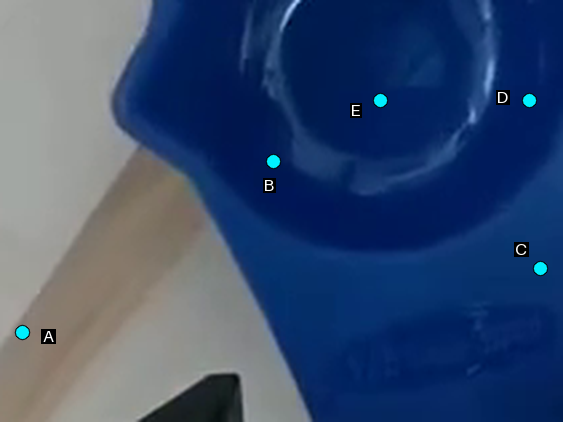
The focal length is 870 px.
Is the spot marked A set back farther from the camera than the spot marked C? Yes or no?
yes
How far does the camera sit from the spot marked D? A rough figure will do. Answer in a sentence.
By my estimate, the spot marked D is 11 cm from the camera.
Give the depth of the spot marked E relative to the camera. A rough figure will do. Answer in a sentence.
The camera sees the spot marked E at a depth of 12 cm.
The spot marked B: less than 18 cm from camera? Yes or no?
yes
